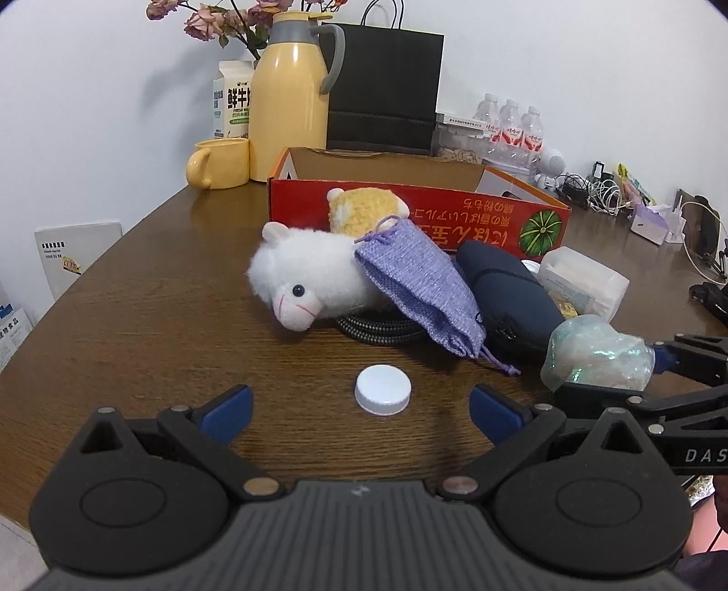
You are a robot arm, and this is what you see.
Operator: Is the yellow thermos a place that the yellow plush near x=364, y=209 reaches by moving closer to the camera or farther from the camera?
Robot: farther
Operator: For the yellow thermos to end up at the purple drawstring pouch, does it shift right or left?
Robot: right
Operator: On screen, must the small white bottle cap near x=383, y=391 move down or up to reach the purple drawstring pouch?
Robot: up
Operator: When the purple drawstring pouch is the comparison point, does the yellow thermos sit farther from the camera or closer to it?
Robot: farther
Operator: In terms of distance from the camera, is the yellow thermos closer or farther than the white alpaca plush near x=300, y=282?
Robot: farther
